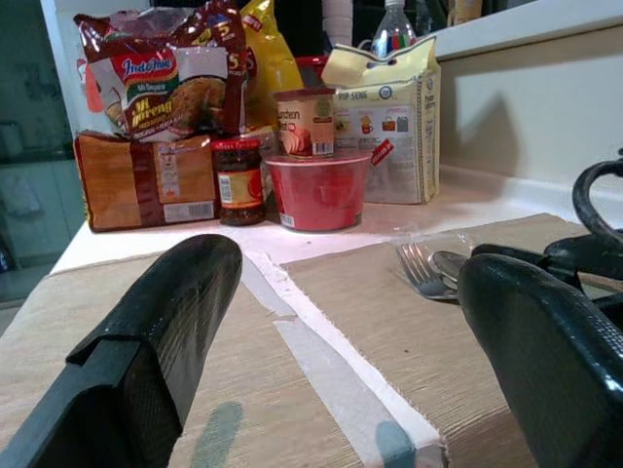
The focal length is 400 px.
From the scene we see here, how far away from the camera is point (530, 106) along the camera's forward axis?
0.510 meters

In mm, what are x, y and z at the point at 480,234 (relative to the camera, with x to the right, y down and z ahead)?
(177, 4, 427)

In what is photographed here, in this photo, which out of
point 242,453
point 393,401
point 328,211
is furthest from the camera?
point 328,211

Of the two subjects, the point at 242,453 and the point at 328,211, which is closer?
the point at 242,453

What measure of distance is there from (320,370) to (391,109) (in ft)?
1.317

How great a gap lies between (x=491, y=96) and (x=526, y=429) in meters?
0.581

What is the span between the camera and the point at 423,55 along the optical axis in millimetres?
513

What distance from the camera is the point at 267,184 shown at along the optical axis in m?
0.534

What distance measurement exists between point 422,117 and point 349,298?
0.326m

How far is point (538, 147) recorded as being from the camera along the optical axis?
1.667 feet

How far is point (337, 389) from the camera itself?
20.5 cm

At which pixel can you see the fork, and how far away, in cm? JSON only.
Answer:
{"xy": [420, 268], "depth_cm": 32.9}

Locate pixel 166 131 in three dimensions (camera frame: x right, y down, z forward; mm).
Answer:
(-194, -129, 507)

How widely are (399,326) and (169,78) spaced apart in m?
0.416

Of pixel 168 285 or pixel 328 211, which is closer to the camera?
pixel 168 285

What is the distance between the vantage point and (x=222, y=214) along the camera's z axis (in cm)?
52.0

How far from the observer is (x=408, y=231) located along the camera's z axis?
0.455 meters

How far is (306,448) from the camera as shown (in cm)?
17.0
